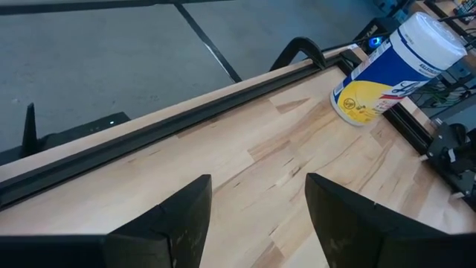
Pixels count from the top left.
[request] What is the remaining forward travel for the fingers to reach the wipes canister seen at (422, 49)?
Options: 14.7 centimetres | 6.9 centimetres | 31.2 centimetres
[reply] 31.2 centimetres
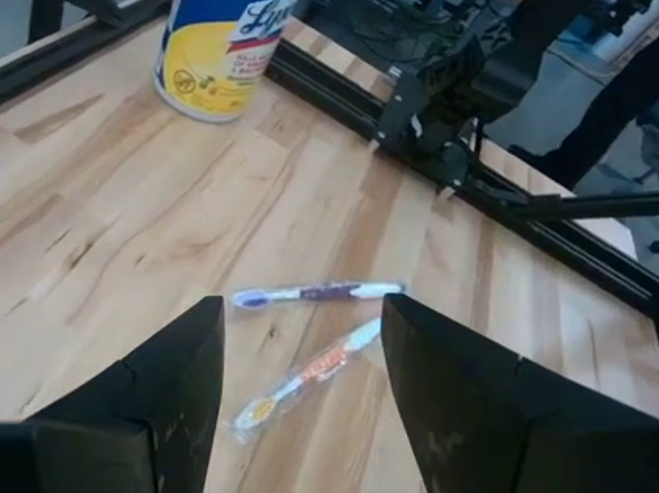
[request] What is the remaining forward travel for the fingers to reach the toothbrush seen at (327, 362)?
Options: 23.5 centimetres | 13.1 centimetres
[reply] 23.5 centimetres
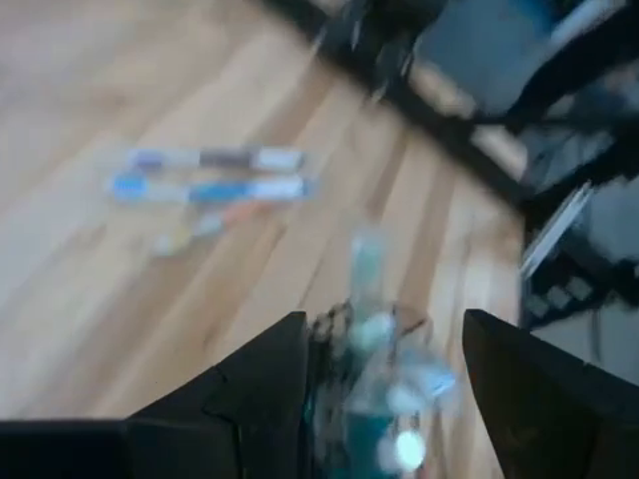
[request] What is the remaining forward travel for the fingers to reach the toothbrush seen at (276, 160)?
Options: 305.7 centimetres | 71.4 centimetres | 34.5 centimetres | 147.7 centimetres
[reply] 34.5 centimetres
